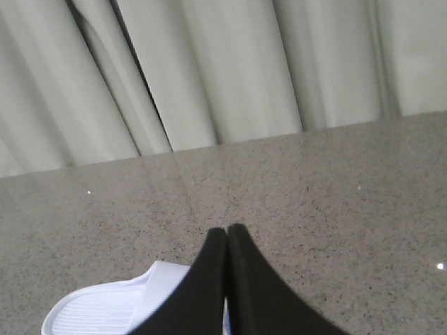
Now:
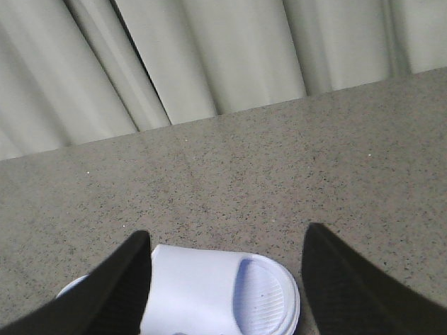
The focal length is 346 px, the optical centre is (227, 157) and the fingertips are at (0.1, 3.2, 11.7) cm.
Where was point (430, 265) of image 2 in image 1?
[412, 291]
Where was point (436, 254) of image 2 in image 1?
[418, 281]
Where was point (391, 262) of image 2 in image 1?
[376, 287]
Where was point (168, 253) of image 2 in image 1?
[164, 268]
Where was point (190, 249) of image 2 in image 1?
[186, 266]
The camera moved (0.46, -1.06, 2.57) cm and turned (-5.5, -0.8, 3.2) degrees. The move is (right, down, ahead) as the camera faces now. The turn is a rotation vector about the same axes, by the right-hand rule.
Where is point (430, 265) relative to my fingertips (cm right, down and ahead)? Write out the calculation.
In image 1: (412, 291)
Lens distortion: small
Corrected for the turn = (412, 291) rotated by (5.5, 0.8, -3.2) degrees = (419, 245)
Disparity in y = 245 - 265 = -20 px
Pixels from centre = 245 - 157 = 88 px
Depth = (focal length * move down - pixels from centre * move ahead) / disparity = (346 * (-1.06) - 88 * 2.57) / (-20) = (-366.76 - 226.16) / (-20) = -592.92 / (-20) = 29.6 cm
Right of the camera ~ 17.1 cm
Down from the camera ~ 9.1 cm
Offset = (right, down, depth) - fingertips = (17.1, 9.1, 29.6) - (0.1, 3.2, 11.7) = (17.0, 5.9, 17.9) cm
Between the fingers? no
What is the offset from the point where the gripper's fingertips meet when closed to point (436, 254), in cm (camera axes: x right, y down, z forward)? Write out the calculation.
In image 1: (418, 281)
Lens distortion: small
Corrected for the turn = (418, 281) rotated by (5.5, 0.8, -3.2) degrees = (425, 235)
Disparity in y = 235 - 254 = -19 px
Pixels from centre = 235 - 157 = 78 px
Depth = (focal length * move down - pixels from centre * move ahead) / disparity = (346 * (-1.06) - 78 * 2.57) / (-19) = (-366.76 - 200.46) / (-19) = -567.22 / (-19) = 29.9 cm
Right of the camera ~ 17.9 cm
Down from the camera ~ 8.3 cm
Offset = (right, down, depth) - fingertips = (17.9, 8.3, 29.9) - (0.1, 3.2, 11.7) = (17.8, 5.1, 18.2) cm
Between the fingers? no
